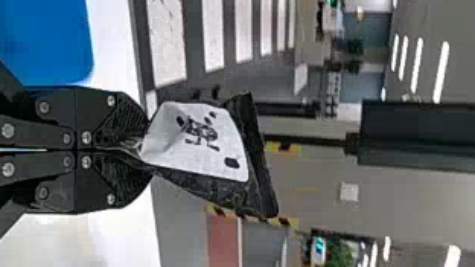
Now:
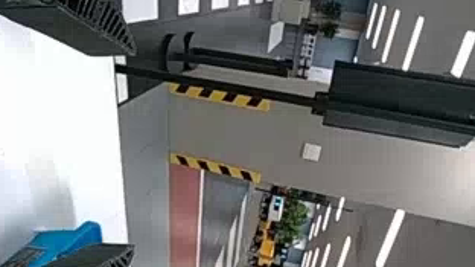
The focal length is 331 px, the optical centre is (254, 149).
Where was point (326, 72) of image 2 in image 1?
[355, 108]
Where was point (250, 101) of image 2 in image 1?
[280, 146]
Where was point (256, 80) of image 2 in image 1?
[284, 125]
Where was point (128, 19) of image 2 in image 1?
[160, 82]
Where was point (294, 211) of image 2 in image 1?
[338, 252]
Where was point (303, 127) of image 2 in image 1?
[337, 168]
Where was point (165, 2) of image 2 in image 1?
[192, 62]
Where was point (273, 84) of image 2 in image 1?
[302, 128]
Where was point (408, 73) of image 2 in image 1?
[442, 104]
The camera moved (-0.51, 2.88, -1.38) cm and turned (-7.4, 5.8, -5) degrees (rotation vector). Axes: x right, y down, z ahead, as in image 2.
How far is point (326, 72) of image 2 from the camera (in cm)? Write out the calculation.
In image 1: (355, 108)
Lens distortion: small
Without the rotation = (355, 108) rotated by (7.4, -5.8, 5) degrees = (326, 73)
Parallax in y = 73 - 72 = 1 px, too small to triangulate
Estimated depth ~ 1133.0 cm
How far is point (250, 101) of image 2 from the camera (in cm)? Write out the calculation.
In image 1: (280, 146)
Lens distortion: small
Without the rotation = (280, 146) rotated by (7.4, -5.8, 5) degrees = (249, 104)
Parallax in y = 104 - 101 = 3 px, too small to triangulate
Estimated depth ~ 244.0 cm
